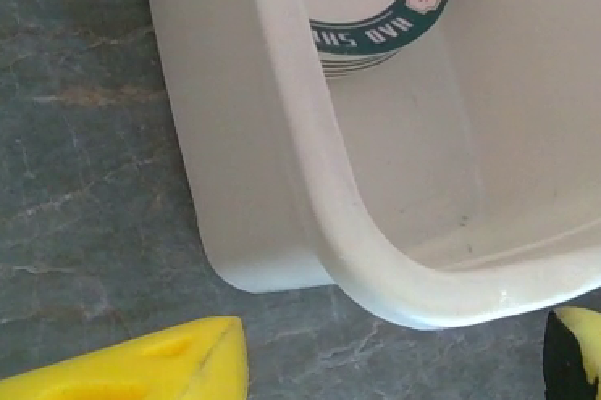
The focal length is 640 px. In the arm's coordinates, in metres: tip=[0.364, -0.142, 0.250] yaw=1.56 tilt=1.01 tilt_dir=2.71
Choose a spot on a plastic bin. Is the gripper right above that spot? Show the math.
Plastic bin: pixel (574, 133)
Going straight down, the gripper lands at: (109, 380)
Offset right in the image ≈ 0.205 m
Offset up in the image ≈ 0.127 m
Image right, in the arm's axes = (cos(yaw), sin(yaw)) = (cos(1.56), sin(1.56)) = (0.011, 1.000)
Image up, in the arm's axes = (-sin(yaw), cos(yaw)) = (-1.000, 0.011)
Move = offset right × image right + offset up × image up = 0.205 × (0.011, 1.000) + 0.127 × (-1.000, 0.011) = (-0.125, 0.206) m
Target = tip + move = (0.364, -0.142) + (-0.125, 0.206) = (0.239, 0.064) m
Distance to move = √((-0.125)² + 0.206²) = 0.241 m
Lined up (within 0.02 m)? 0.241 ≥ 0.02, so no
